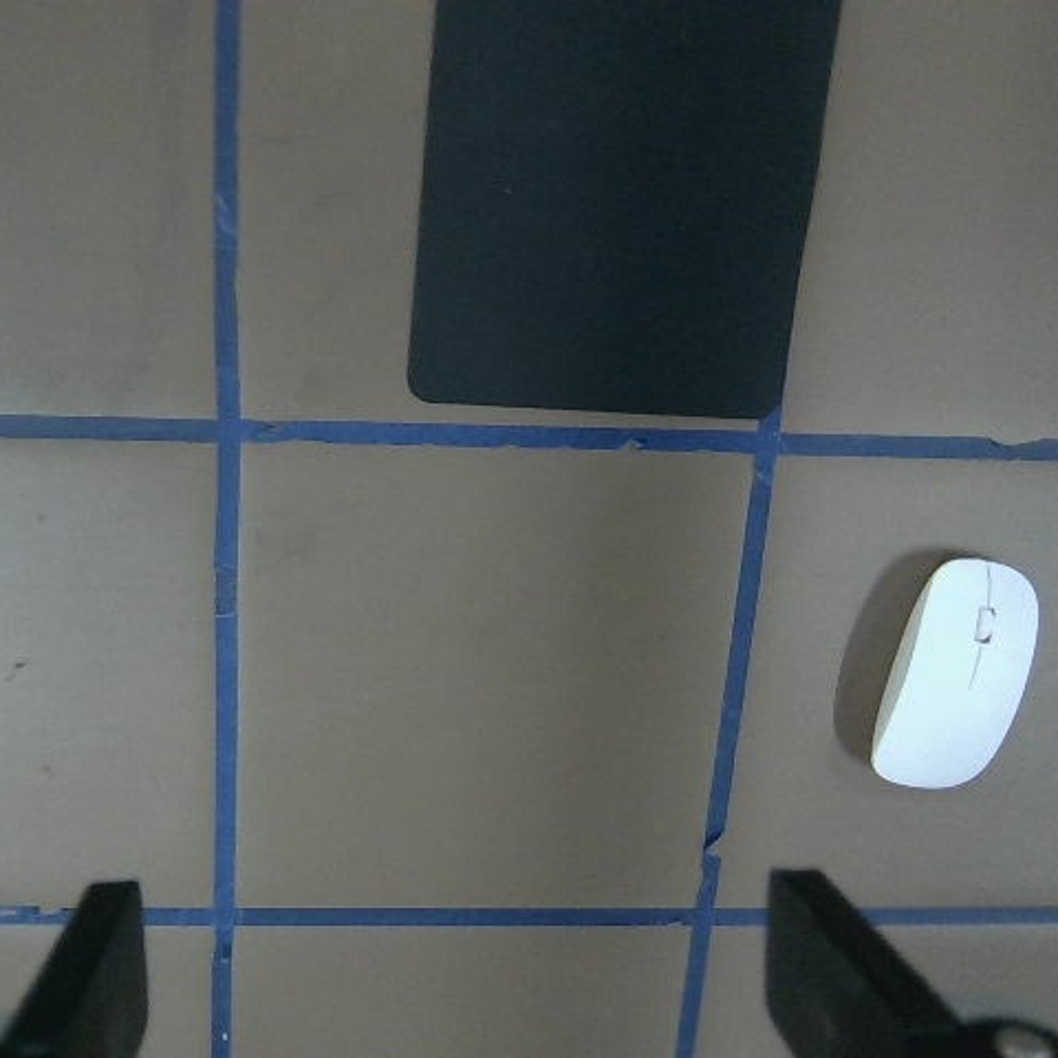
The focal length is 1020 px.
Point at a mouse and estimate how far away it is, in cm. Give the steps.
Pixel: (964, 662)
Endpoints: (923, 787), (995, 563)
Span in the image = √((995 - 923)² + (787 - 563)²) = 235 px
True span ≈ 11.5 cm
Depth = focal length · true span / span in the image = 1020 · 11.5 / 235 = 49.9 cm
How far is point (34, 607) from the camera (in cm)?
45.8
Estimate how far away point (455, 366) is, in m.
0.44
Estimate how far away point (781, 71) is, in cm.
41.3
